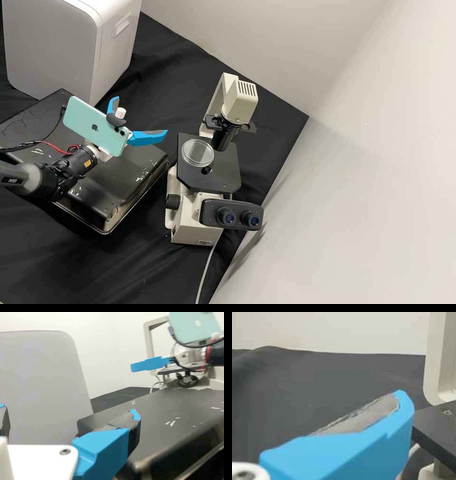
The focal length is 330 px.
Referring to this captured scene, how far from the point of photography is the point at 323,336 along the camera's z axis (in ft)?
2.782

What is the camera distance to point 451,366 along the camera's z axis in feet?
1.013

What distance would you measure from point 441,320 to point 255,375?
518 millimetres

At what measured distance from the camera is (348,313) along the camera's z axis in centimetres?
81.2

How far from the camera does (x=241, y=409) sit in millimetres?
599

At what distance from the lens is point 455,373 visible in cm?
31.3

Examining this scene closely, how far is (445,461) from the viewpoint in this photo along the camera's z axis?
8.89 inches

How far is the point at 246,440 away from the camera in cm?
51.9

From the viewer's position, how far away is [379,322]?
811 mm

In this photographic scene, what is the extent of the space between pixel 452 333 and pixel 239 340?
0.703 meters

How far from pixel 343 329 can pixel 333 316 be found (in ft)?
0.135

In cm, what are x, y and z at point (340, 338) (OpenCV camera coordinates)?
(-0.9, -14.8, 84.4)

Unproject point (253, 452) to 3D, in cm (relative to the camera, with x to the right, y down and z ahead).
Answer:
(-12.8, 7.9, 49.2)

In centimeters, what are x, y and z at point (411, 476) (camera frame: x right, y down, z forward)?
(8.1, 9.6, 40.6)

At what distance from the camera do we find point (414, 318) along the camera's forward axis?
31.31 inches
